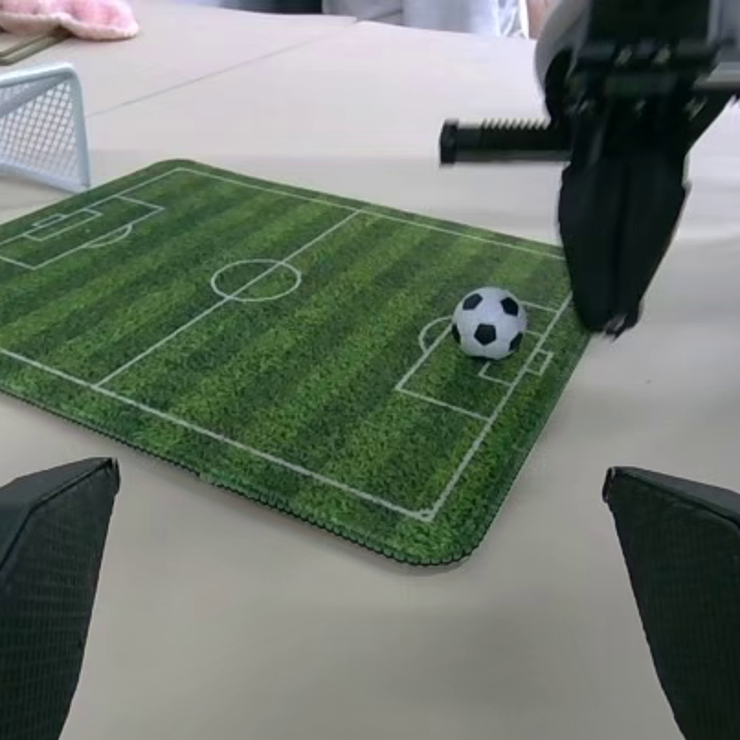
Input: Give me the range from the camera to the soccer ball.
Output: The soccer ball sits about 8.7 inches away.
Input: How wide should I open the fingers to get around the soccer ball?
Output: Something like 0.9 inches.
